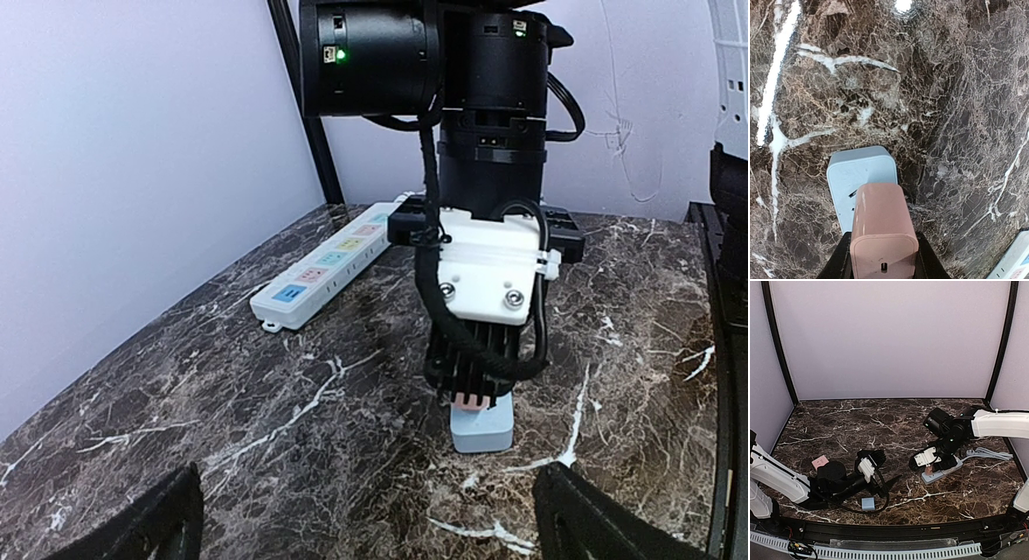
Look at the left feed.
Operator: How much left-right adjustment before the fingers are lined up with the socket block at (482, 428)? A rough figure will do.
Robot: 8 cm right.
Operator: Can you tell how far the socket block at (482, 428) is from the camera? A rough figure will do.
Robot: ~25 cm.
